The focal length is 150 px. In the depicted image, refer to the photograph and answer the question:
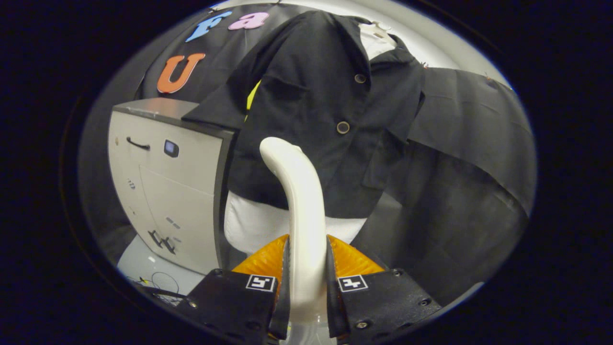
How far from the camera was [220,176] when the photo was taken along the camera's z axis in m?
0.270

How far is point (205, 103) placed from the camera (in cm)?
21.3

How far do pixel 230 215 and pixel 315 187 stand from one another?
0.225 meters

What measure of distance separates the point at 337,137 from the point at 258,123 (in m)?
0.138

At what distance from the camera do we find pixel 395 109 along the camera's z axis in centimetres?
28.4

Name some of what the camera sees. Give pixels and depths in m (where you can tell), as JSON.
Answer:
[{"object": "black buttoned short-sleeved shirt", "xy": [330, 120], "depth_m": 0.251}, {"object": "garment steamer", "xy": [300, 206], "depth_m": 0.122}, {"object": "grey-white cabinet-like appliance", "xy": [167, 187]}, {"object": "white form", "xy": [254, 225], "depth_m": 0.275}, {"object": "loose black cloth", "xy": [470, 158]}]

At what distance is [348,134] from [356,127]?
2.2 centimetres

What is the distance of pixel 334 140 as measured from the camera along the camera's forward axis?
26.8cm

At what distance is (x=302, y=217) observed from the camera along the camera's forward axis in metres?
0.116

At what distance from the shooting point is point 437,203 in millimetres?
562

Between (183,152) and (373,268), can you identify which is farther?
(183,152)

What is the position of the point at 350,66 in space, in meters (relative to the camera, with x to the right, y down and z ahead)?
(0.076, -0.234, 0.215)

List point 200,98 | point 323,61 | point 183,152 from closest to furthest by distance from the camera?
point 323,61 → point 183,152 → point 200,98

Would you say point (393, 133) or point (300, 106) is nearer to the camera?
point (300, 106)

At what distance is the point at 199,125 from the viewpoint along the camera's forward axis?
0.217 metres

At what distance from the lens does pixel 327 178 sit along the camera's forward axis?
0.964 ft

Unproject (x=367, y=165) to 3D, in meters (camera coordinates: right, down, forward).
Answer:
(0.119, -0.021, 0.311)

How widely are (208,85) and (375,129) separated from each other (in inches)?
30.19
